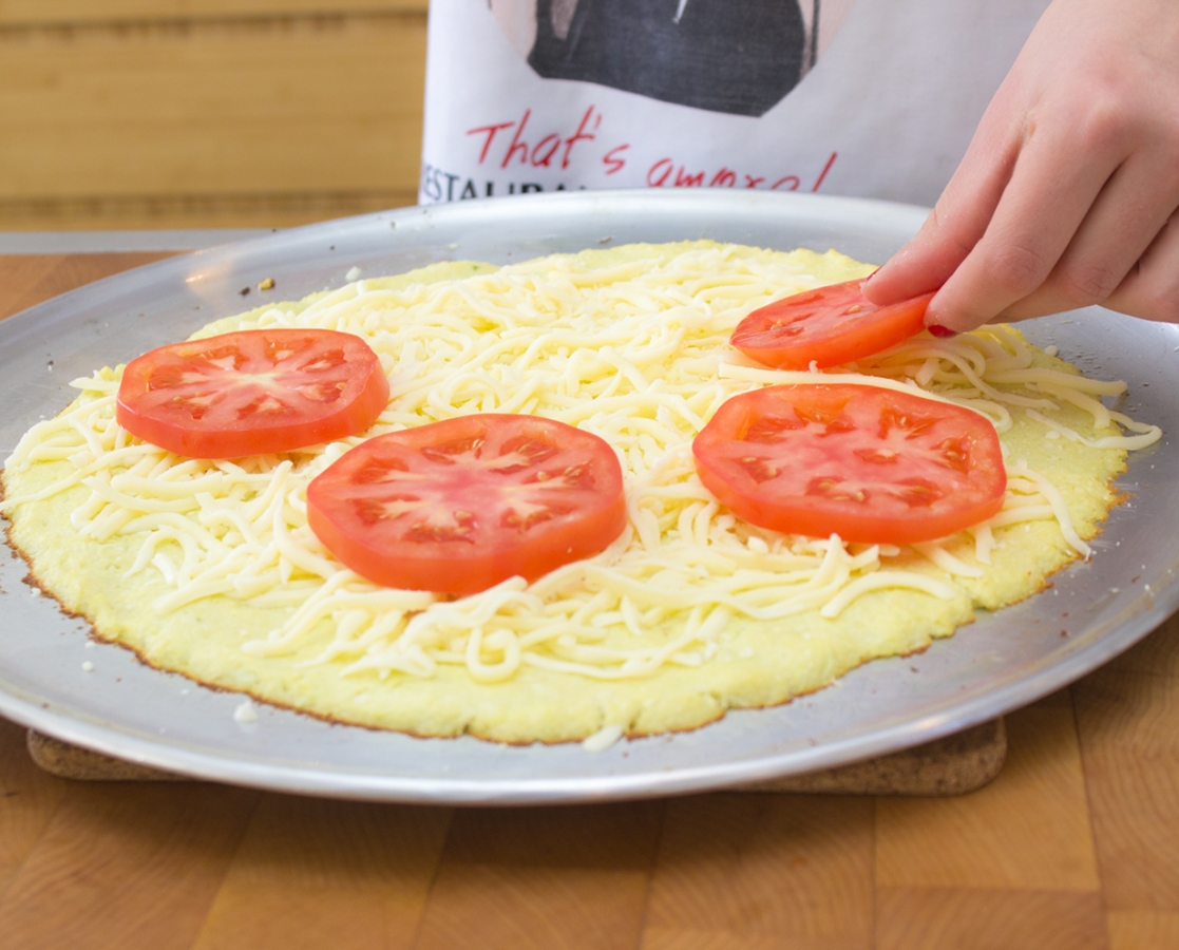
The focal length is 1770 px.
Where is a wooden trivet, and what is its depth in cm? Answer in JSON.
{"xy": [877, 775], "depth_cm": 42.0}
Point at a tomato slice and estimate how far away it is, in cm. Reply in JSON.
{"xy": [470, 501], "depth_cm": 47.5}
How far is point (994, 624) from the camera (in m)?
0.46
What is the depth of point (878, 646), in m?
0.45
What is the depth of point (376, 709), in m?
0.43
